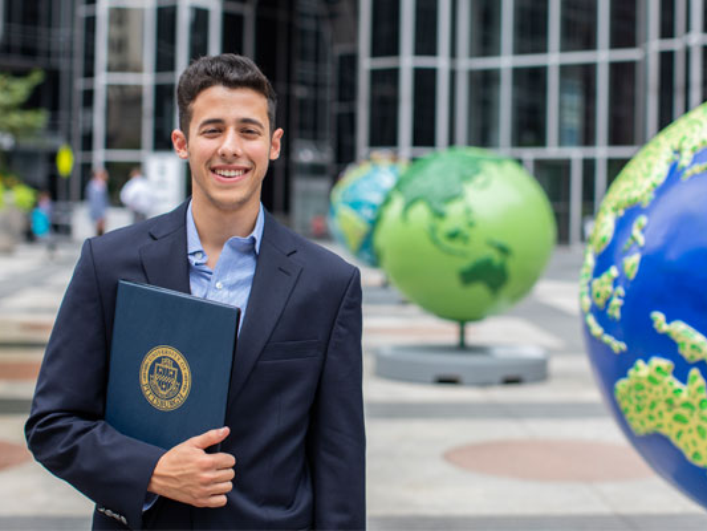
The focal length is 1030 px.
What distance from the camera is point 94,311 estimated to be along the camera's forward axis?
2278 mm

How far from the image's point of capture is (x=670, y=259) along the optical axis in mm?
3566

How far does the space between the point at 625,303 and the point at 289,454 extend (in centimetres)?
187

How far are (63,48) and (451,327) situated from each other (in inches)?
1626

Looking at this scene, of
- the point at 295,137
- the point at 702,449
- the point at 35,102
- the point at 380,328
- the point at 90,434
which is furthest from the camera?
the point at 35,102

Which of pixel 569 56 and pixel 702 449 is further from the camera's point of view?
pixel 569 56

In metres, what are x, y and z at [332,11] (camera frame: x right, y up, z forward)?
(-0.78, 9.29, 37.76)

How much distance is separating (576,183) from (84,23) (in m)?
17.7

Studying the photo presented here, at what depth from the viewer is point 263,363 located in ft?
7.45

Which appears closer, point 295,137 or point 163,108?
point 163,108

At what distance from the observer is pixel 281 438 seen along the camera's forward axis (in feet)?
7.65

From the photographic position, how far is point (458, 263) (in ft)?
31.1

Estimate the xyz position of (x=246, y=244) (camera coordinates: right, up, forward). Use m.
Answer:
(-0.25, 0.05, 2.37)

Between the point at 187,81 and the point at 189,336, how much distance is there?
0.59 meters

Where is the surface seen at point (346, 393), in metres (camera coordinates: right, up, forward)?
(-0.02, -0.30, 2.40)

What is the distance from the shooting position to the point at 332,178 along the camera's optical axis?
41043 mm

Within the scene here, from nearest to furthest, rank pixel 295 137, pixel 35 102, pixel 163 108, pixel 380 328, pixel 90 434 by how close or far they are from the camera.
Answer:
pixel 90 434, pixel 380 328, pixel 163 108, pixel 295 137, pixel 35 102

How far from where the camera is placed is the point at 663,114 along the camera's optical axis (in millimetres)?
31772

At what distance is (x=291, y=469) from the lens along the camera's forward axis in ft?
7.72

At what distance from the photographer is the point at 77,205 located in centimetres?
3548

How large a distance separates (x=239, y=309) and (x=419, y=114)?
108ft

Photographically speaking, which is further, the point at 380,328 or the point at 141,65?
the point at 141,65

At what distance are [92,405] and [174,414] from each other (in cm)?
21
